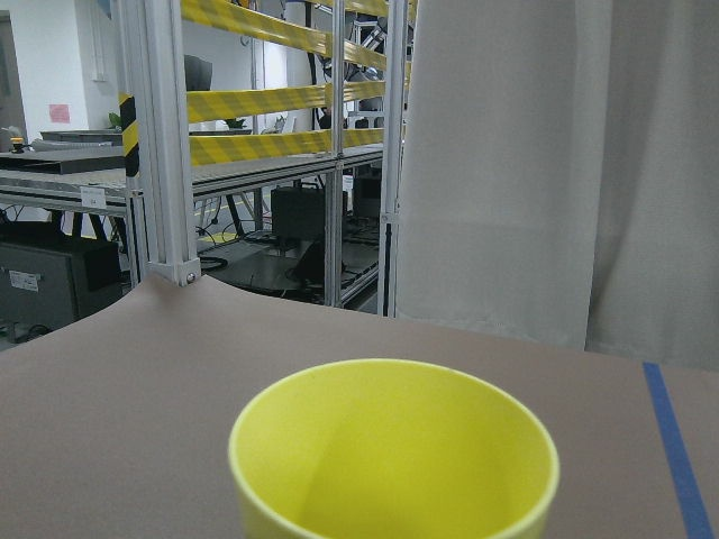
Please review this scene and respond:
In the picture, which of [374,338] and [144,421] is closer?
[144,421]

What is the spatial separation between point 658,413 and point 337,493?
10.73 inches

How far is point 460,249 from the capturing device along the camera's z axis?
709 millimetres

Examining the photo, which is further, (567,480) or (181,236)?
(181,236)

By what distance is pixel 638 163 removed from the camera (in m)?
0.622

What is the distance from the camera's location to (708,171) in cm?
59.7

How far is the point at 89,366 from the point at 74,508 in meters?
0.158

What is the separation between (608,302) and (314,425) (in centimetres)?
65.0

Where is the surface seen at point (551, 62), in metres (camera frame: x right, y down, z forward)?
(0.225, -0.247, 0.613)

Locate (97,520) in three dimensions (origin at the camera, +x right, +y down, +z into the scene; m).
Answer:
(-0.124, 0.118, 0.246)

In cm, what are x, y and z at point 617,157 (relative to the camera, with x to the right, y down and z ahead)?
(31.2, -13.8, 63.0)

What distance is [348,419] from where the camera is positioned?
14.5 cm

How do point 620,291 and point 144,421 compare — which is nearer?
point 144,421

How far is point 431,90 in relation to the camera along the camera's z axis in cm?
67.3

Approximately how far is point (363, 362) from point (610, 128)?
1.960ft

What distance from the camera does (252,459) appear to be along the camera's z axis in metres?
0.113

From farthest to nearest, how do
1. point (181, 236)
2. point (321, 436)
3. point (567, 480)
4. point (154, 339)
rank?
point (181, 236) → point (154, 339) → point (567, 480) → point (321, 436)

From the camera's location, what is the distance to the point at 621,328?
69.2cm

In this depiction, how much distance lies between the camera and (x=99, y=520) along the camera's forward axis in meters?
0.246

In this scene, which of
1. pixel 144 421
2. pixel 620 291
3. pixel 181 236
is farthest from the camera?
pixel 620 291

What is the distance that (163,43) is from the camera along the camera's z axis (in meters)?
0.530

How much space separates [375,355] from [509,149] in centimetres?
37.4
